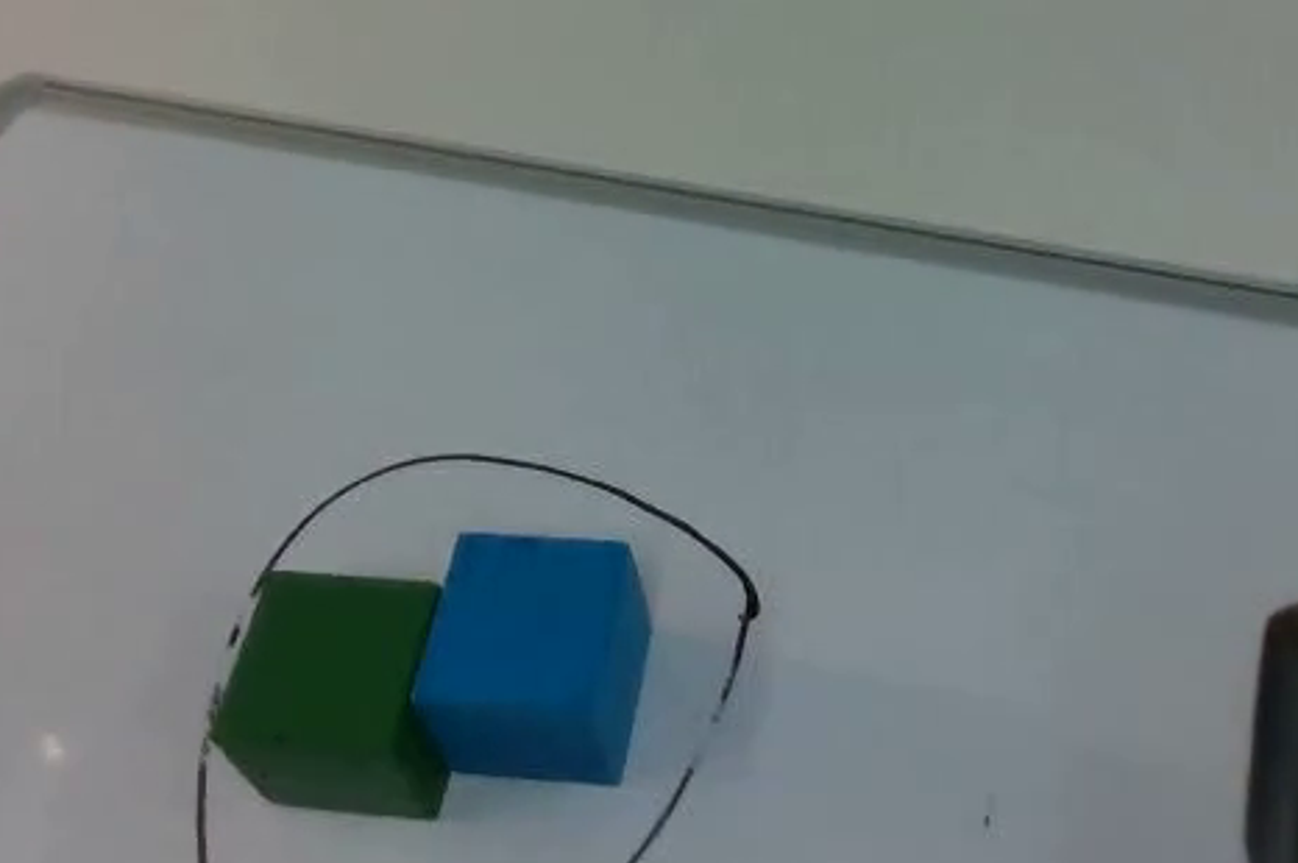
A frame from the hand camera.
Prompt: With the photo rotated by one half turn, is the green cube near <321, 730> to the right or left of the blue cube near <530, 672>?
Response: Right.

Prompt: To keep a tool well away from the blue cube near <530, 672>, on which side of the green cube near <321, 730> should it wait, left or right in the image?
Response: Left.

